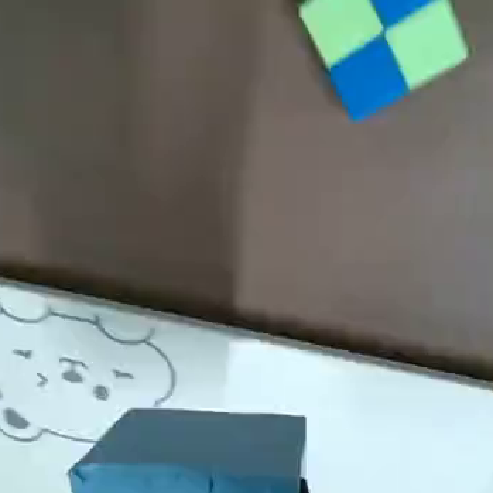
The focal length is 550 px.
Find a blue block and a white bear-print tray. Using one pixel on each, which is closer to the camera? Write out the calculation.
Blue block: pixel (367, 79), depth ≈ 17.6 cm
White bear-print tray: pixel (428, 461), depth ≈ 26.7 cm
Comparison: 17.6 < 26.7
Closer to the camera: blue block
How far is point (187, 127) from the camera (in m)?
0.21
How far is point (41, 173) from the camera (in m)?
0.23
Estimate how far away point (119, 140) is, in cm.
21.8
